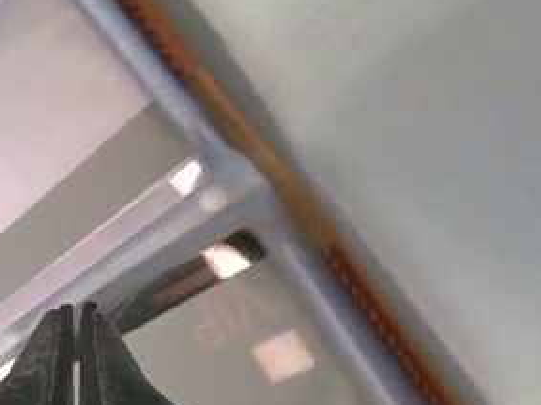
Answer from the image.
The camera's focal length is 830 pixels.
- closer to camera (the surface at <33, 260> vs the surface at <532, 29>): The surface at <532, 29>
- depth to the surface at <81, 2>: 157 mm
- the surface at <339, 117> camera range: 160 mm
